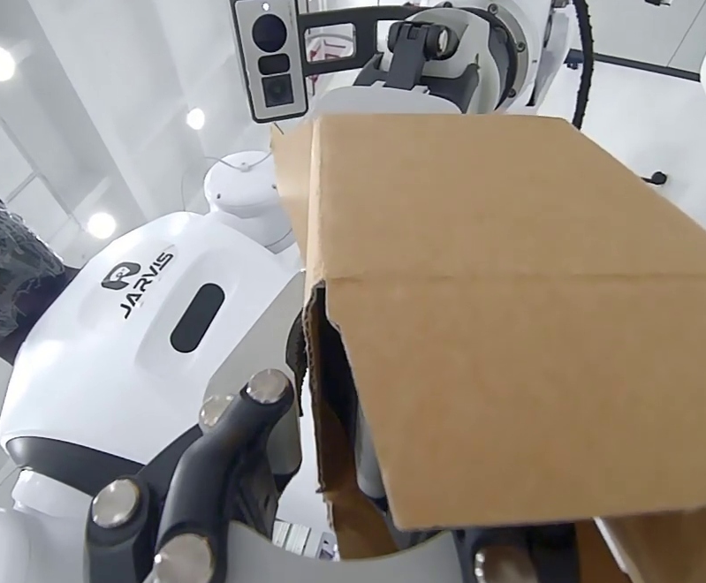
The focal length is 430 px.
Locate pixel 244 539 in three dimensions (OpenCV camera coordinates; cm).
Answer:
(-1.7, 3.7, 6.4)

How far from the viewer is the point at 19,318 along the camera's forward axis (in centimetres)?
44.6

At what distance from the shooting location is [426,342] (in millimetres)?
78

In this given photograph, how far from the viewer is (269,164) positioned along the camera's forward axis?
54.9cm

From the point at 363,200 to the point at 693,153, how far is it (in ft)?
6.77

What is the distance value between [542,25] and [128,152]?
15.613 feet

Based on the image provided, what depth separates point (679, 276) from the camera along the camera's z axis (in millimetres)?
88

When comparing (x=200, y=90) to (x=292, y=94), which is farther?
(x=200, y=90)

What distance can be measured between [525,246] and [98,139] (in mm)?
4768

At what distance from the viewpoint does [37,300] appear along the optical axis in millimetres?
457

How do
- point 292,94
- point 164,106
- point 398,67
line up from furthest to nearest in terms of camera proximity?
point 164,106 > point 292,94 > point 398,67

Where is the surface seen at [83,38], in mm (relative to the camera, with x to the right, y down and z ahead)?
(-2397, -2233, 3608)

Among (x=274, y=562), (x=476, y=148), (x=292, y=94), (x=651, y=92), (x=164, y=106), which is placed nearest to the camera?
(x=274, y=562)

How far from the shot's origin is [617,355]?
0.249 ft

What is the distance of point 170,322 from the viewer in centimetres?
35.2

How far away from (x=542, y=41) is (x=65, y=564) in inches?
21.34

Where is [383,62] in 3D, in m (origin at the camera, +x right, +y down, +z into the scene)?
(0.013, -0.100, 0.183)

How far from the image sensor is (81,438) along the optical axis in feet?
1.07

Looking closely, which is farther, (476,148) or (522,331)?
(476,148)

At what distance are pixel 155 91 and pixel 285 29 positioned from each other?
492.8 cm

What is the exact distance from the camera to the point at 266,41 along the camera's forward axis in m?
0.22

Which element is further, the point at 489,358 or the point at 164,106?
the point at 164,106

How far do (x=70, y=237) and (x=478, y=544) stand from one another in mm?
4917
